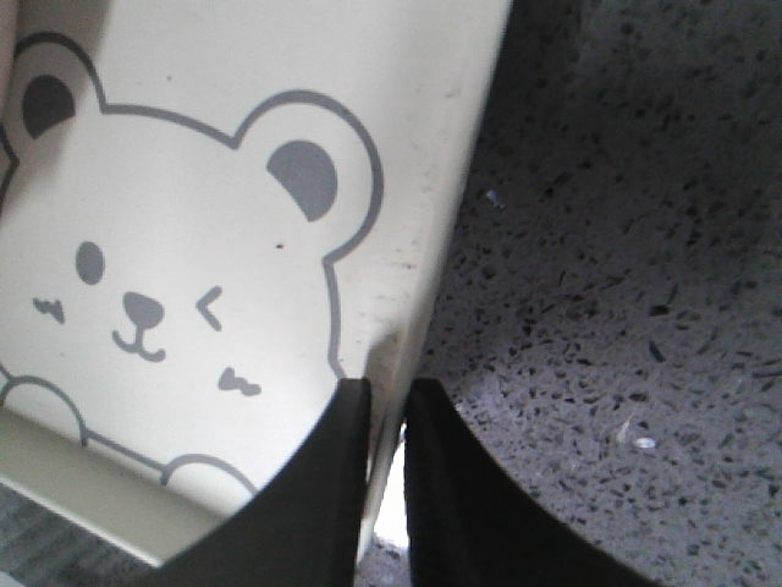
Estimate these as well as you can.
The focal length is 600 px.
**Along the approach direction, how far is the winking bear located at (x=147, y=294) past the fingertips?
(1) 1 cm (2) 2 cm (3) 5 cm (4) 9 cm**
3

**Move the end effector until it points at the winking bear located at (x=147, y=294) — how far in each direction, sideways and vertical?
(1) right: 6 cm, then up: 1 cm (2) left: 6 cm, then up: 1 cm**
2

